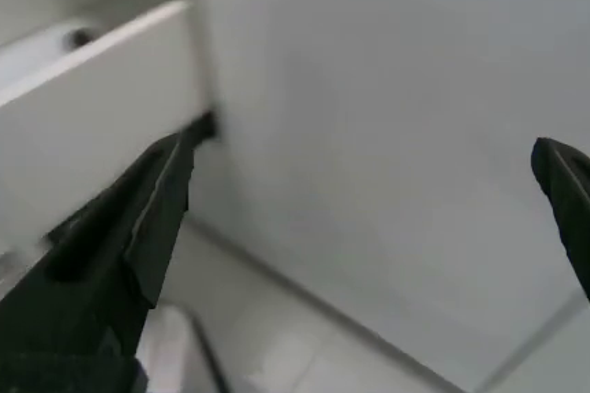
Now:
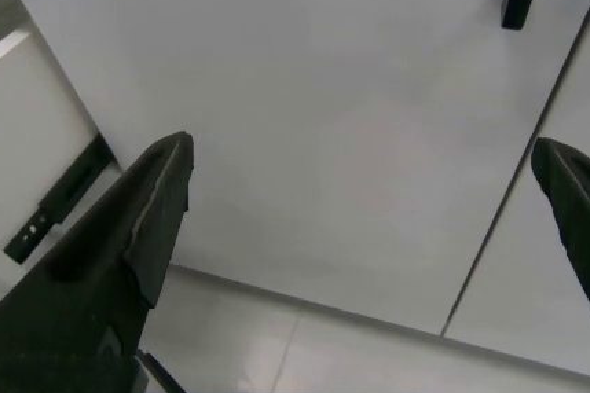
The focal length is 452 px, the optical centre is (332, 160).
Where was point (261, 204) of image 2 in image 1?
[340, 215]
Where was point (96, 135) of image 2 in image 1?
[210, 109]
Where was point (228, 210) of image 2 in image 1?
[306, 211]
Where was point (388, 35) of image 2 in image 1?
[528, 94]
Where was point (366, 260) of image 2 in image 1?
[424, 299]
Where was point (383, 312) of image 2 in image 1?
[422, 355]
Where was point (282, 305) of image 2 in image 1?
[322, 315]
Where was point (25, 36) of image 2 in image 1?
[182, 8]
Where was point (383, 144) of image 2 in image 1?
[483, 195]
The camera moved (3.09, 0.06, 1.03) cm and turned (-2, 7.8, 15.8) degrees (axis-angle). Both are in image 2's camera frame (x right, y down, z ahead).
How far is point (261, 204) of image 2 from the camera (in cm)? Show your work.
Same point in image 1: (340, 215)
Lens distortion: small
Without the rotation = (340, 215) rotated by (2, -7.8, -15.8) degrees = (292, 204)
Disparity in x = 292 - 261 = 31 px
Pixels from centre = 292 - 332 = -40 px
Depth = (focal length × move right - pixels from centre × move ahead) / disparity = (452 × 3.09 - (-40) × 1.03) / 31 = (1396.68 - (-41.2)) / 31 = 1437.88 / 31 = 46.4 cm
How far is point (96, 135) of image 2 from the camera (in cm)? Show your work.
Same point in image 1: (210, 109)
Lens distortion: small
Without the rotation = (210, 109) rotated by (2, -7.8, -15.8) degrees = (129, 136)
Disparity in x = 129 - 96 = 33 px
Pixels from centre = 129 - 332 = -203 px
Depth = (focal length × move right - pixels from centre × move ahead) / disparity = (452 × 3.09 - (-203) × 1.03) / 33 = (1396.68 - (-209.09)) / 33 = 1605.77 / 33 = 48.7 cm
